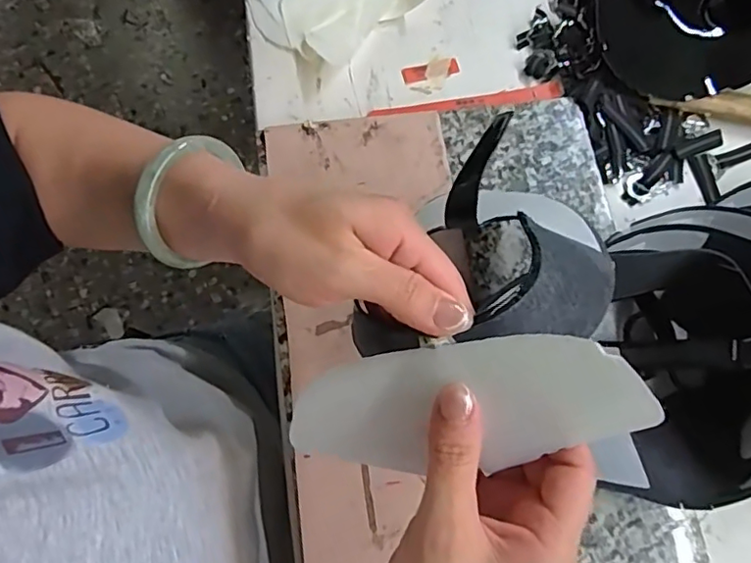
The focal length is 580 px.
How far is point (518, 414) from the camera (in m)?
0.26
